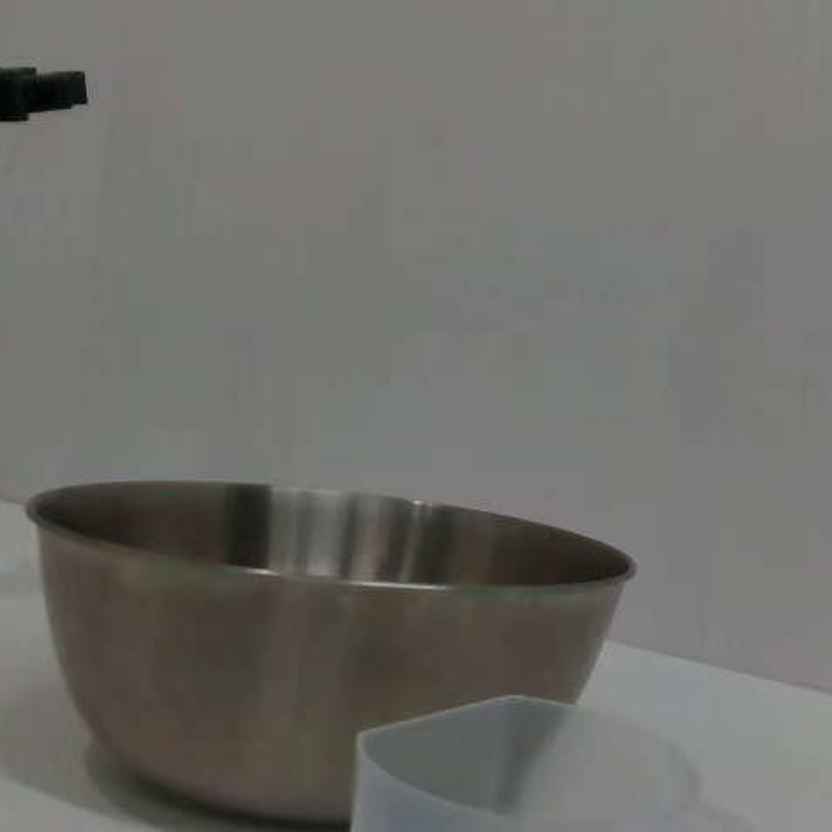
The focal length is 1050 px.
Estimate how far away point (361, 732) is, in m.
0.31
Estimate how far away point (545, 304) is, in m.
0.66
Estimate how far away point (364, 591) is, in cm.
31.1
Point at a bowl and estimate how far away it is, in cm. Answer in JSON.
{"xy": [318, 650], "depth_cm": 31.4}
